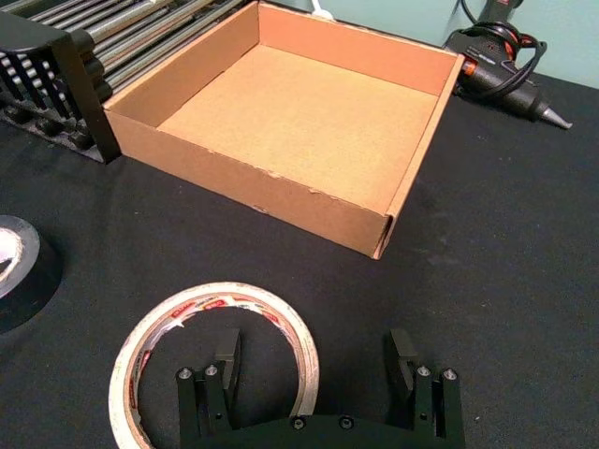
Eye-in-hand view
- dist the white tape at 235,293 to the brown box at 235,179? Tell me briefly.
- My estimate is 7.1 centimetres.
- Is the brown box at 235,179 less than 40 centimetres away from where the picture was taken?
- Yes
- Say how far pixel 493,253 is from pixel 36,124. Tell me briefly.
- 32.2 centimetres or so.
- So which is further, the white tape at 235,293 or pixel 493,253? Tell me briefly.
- Pixel 493,253, I'd say.
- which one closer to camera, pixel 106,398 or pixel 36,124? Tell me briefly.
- That would be pixel 106,398.
